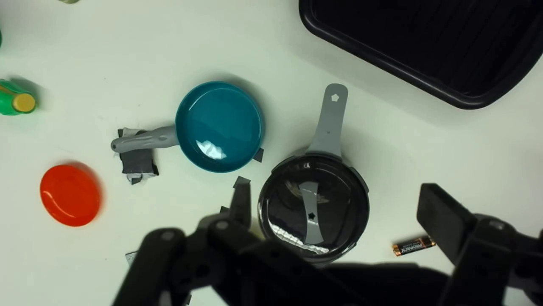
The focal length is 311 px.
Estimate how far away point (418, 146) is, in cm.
37.2
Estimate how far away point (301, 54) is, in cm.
37.8
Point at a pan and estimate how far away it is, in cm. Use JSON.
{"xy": [219, 127], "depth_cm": 40.8}
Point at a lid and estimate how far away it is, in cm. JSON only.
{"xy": [312, 208], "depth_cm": 30.5}
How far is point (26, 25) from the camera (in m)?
0.43
